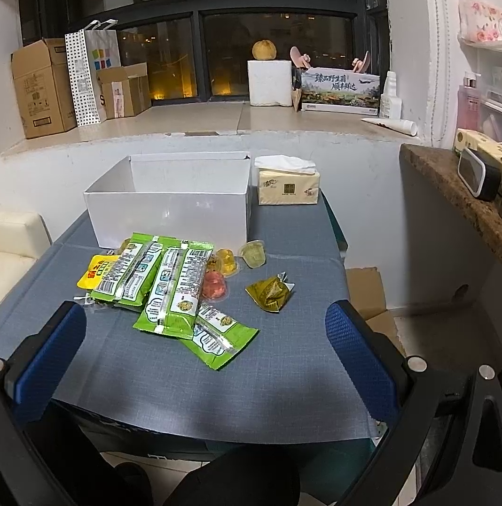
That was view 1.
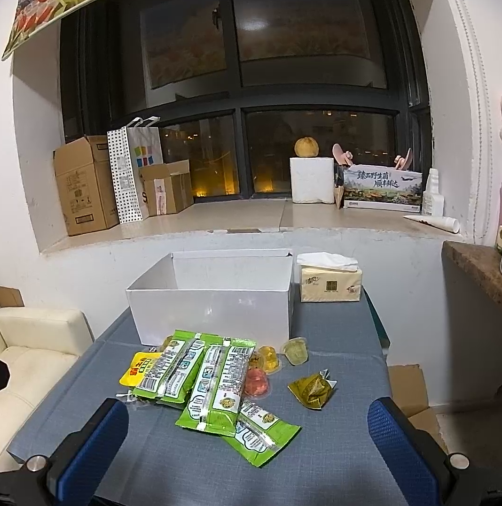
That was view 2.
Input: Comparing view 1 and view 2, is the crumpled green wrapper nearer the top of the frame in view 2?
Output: No
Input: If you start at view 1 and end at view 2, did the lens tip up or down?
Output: Up
